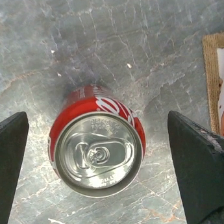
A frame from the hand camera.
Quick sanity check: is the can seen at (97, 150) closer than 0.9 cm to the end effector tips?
no
